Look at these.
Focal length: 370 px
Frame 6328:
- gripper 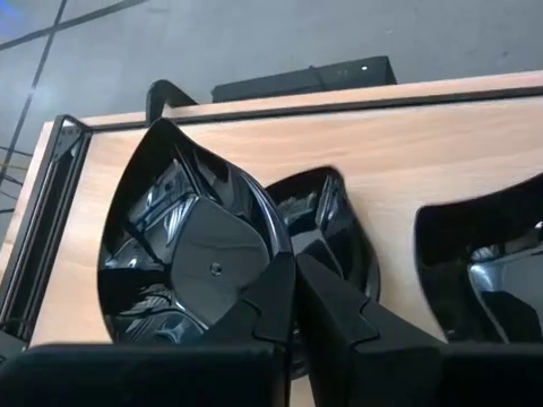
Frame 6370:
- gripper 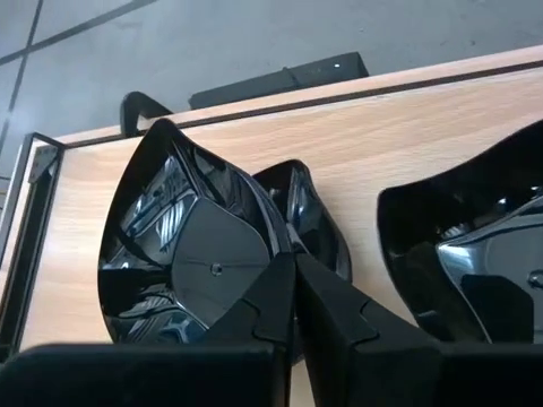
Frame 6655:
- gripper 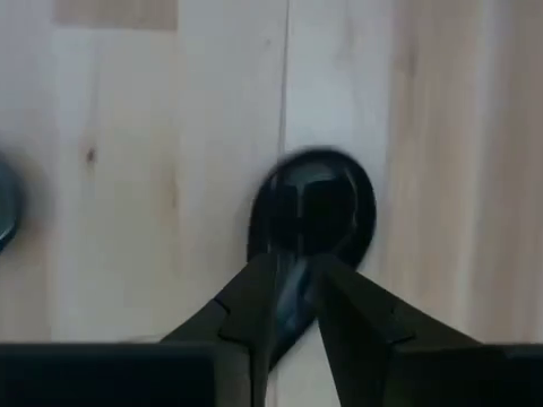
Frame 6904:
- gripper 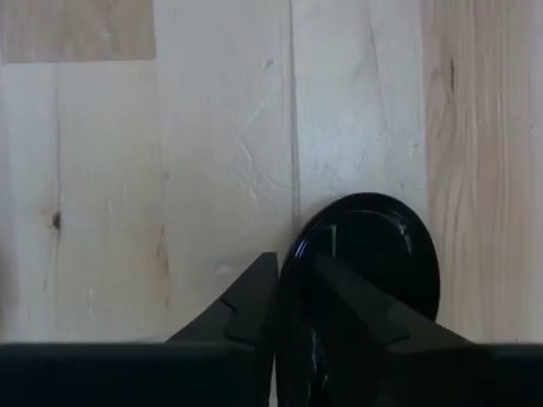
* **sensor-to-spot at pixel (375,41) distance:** 122 millimeters
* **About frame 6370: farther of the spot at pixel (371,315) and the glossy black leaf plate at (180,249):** The glossy black leaf plate at (180,249)
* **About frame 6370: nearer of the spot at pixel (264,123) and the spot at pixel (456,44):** The spot at pixel (264,123)
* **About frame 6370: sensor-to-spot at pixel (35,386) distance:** 35 millimeters
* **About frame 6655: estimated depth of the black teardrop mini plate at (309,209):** 147 millimeters
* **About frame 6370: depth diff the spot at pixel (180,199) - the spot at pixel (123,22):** -1932 millimeters
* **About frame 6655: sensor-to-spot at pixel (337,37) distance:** 150 millimeters
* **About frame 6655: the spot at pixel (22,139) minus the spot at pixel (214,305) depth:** 67 millimeters
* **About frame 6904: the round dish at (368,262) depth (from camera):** 115 millimeters
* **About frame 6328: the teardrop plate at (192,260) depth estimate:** 129 millimeters
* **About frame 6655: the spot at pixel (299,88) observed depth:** 150 millimeters
